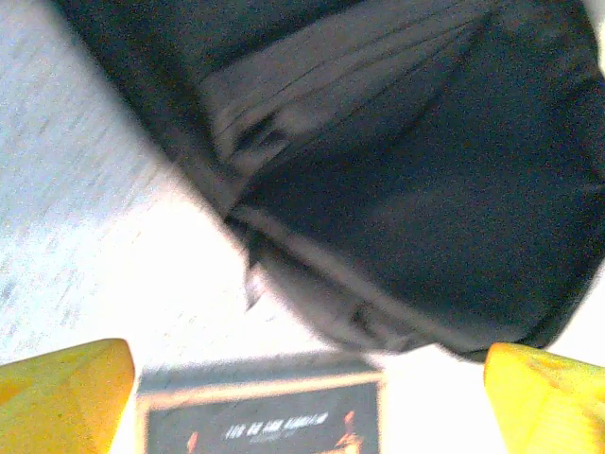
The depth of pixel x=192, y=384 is 8 inches.
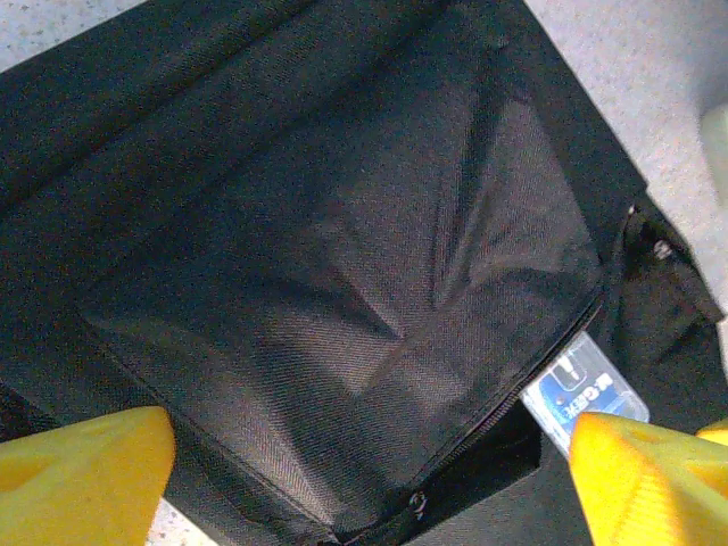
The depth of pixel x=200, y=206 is 7 inches.
